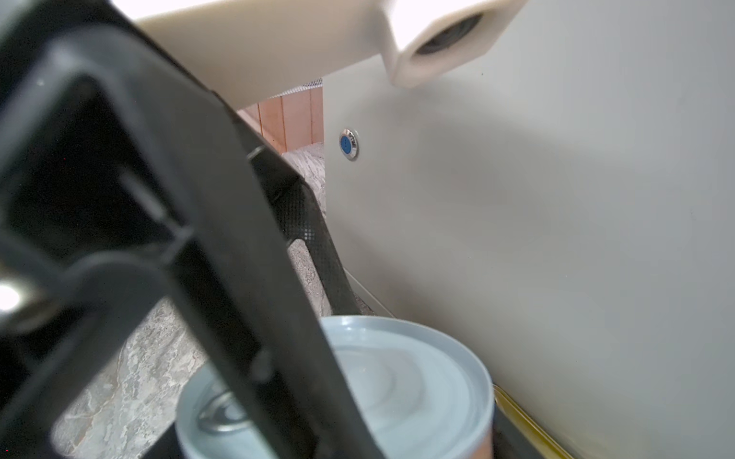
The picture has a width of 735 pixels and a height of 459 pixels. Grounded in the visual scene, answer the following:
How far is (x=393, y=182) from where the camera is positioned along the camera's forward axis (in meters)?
0.271

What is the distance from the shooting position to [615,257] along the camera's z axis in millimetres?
169

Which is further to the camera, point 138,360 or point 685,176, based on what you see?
point 138,360

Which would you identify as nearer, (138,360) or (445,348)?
(445,348)

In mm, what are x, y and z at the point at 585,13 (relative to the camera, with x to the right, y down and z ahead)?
(90, -85, 143)

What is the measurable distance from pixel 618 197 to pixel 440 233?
0.367ft

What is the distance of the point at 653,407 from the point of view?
18.2 cm

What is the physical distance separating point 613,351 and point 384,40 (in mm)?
197

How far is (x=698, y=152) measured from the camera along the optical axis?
0.135 m

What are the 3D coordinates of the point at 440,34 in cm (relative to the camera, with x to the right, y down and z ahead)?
(1.6, -4.1, 7.3)

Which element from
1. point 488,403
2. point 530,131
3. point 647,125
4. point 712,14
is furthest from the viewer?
point 530,131

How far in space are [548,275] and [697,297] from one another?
59 mm

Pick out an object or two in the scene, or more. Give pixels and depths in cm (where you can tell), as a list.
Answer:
- pink can (417,405)
- blue-centred lock (349,144): 29.4 cm

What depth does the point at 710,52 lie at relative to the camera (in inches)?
4.86

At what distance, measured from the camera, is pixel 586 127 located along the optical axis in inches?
6.21

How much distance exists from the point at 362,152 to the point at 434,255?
10.5 centimetres

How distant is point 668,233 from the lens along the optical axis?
150mm

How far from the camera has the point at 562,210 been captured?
17.9cm
